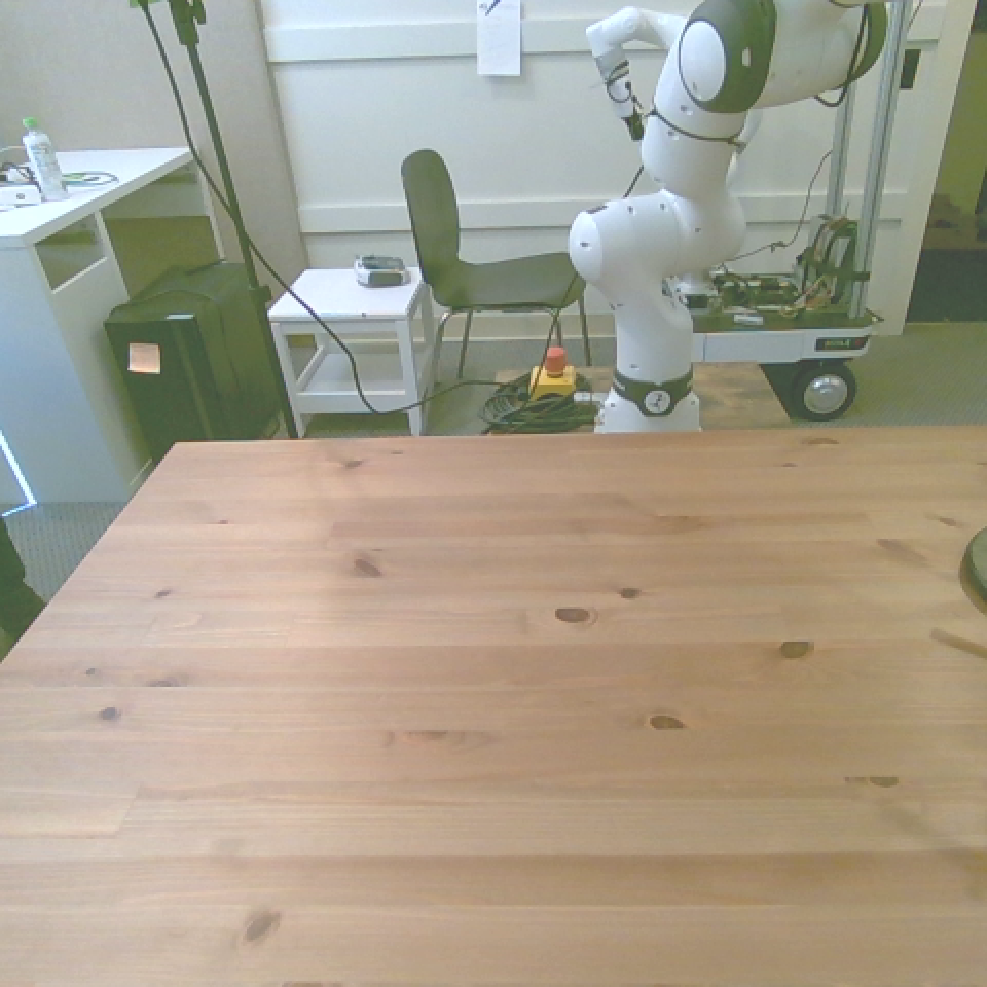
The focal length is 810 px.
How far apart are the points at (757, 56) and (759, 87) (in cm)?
3.1
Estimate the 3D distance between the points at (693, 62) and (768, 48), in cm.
6.9
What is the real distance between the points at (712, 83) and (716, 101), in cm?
1.9
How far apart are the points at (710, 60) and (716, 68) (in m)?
0.009
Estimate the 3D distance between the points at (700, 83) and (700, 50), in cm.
2.9
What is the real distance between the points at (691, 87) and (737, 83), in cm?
5.7
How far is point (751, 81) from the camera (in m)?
0.75
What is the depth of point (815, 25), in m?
0.74
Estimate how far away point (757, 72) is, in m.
0.74
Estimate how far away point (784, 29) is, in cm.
73.4
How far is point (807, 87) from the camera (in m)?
0.79
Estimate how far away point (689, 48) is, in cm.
76.4
